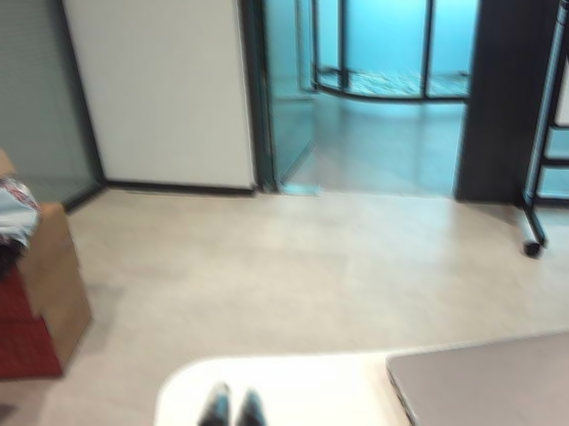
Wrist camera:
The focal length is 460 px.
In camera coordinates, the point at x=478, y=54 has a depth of 6.8 feet.
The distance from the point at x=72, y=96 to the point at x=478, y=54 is 6.8 feet.
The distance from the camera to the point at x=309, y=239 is 6.9 feet.
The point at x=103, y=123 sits 8.8 feet from the camera.
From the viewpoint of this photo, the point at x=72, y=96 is 8.4 feet away.
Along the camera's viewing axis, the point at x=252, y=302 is 5.5 feet out.
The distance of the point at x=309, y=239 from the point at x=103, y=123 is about 4.7 feet.
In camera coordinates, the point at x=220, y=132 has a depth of 8.3 feet.
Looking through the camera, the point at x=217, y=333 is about 5.1 feet away.
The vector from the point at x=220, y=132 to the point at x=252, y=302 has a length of 3.8 feet.
